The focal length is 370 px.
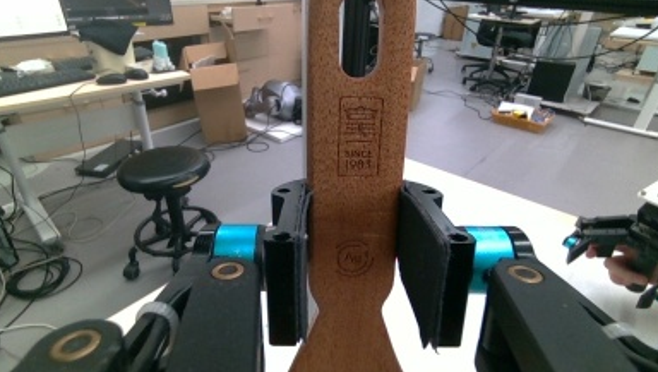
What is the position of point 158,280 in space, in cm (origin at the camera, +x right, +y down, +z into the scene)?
(-65.1, 36.0, 138.8)

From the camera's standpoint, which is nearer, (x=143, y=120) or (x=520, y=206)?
(x=520, y=206)

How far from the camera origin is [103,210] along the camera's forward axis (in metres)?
1.769

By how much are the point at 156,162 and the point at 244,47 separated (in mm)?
1807

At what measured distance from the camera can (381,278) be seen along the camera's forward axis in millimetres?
101

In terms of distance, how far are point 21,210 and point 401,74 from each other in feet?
7.207

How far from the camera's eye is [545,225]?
718mm

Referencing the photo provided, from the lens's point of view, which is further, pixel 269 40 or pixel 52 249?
pixel 269 40

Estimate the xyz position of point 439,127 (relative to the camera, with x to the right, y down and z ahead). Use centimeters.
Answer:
(85.6, -45.1, 292.4)

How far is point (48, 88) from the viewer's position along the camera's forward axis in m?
1.332

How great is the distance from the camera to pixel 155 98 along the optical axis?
255.1 cm

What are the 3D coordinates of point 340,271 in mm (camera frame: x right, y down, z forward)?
(3, 23, 100)

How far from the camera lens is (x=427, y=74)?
14.462 ft

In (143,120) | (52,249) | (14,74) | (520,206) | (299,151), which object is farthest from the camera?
(299,151)

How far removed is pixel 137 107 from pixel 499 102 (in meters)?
3.106

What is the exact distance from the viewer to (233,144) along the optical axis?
8.110ft

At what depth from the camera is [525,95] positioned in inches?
132.10

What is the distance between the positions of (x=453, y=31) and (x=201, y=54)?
13.799 ft

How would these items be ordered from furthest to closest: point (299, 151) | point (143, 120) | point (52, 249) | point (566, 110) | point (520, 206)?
1. point (566, 110)
2. point (299, 151)
3. point (143, 120)
4. point (52, 249)
5. point (520, 206)

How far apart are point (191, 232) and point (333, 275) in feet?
4.781

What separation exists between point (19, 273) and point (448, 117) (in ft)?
9.664

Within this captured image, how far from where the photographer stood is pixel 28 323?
118.9cm

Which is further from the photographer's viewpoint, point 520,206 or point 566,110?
point 566,110
